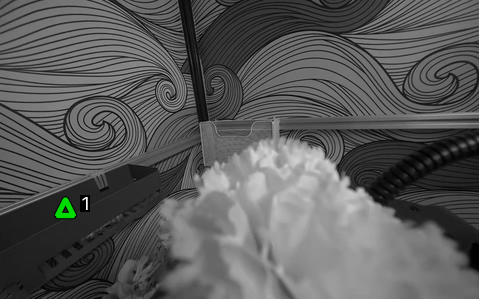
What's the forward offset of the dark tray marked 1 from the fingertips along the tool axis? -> Approximately 6.6 inches
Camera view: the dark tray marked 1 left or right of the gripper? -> Left
